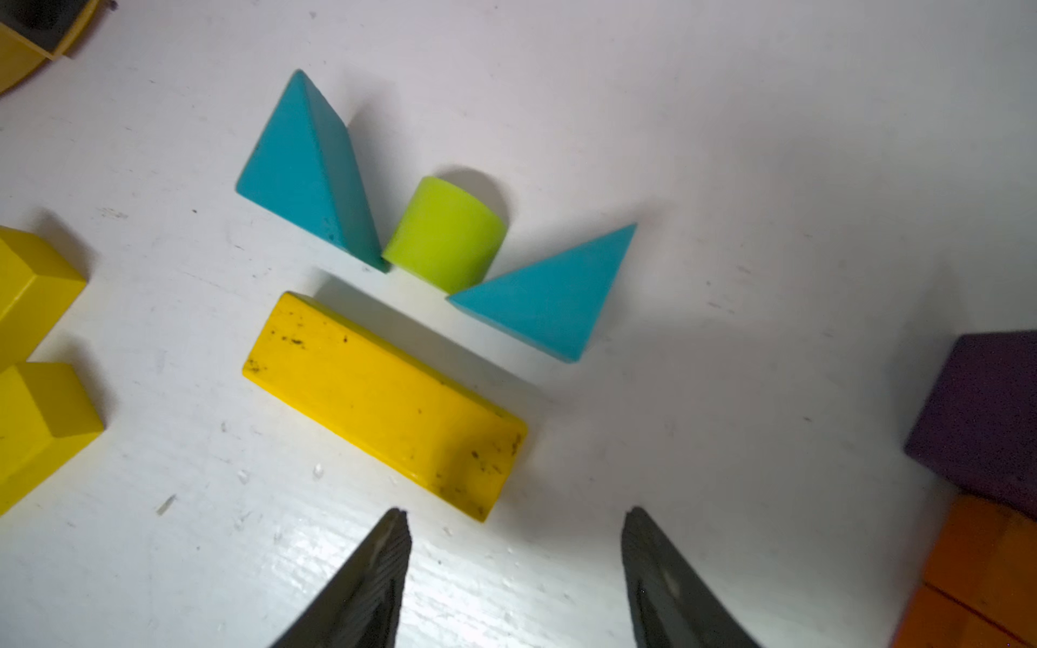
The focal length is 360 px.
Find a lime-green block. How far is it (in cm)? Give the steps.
Pixel: (446, 232)
Edge pixels: (404, 213), (491, 262)
Apparent size = sqrt((491 - 404)**2 + (262 - 213)**2) = 100 px
True size ~ 3.2 cm
Distance = focal length * true size / apparent size = 360 * 3.2 / 100 = 11.5 cm
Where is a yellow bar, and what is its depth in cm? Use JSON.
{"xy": [388, 404], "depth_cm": 11.4}
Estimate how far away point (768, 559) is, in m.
0.12
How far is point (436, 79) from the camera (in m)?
0.14
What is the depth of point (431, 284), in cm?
11.8
